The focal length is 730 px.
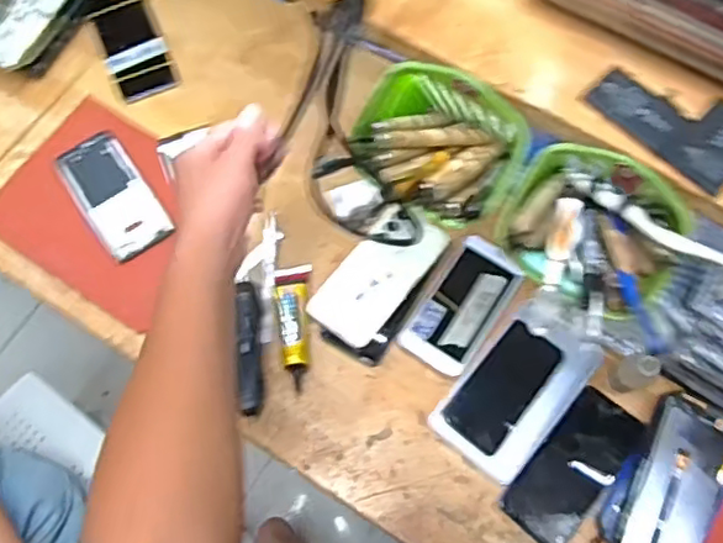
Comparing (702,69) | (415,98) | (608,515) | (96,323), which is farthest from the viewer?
(96,323)

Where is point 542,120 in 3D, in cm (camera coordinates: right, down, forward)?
(11.1, -9.3, 44.6)

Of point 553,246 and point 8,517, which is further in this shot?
point 8,517

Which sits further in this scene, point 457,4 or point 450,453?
point 450,453

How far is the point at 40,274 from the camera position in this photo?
81.3 centimetres

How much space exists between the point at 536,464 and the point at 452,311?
0.18 m

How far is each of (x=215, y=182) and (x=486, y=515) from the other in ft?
1.42

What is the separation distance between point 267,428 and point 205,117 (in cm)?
38.1

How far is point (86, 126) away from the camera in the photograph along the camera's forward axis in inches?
33.79

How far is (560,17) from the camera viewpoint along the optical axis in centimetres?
44.9

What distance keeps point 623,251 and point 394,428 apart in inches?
14.46

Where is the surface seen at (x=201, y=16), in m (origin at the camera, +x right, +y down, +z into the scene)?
(-0.203, -0.323, 0.922)

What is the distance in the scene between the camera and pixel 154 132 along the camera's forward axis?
859mm

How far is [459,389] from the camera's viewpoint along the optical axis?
30.12 inches

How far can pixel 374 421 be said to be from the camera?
0.76 meters

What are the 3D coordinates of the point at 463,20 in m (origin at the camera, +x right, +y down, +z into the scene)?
(0.064, -0.158, 0.456)

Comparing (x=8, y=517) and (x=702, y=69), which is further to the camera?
(x=8, y=517)

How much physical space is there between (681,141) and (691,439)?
16.32 inches

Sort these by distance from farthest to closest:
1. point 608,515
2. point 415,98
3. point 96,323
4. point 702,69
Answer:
point 96,323, point 608,515, point 415,98, point 702,69

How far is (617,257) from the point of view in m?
0.46

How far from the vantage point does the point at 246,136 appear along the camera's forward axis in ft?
1.89

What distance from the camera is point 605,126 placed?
43.4cm

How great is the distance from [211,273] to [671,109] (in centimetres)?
31.0
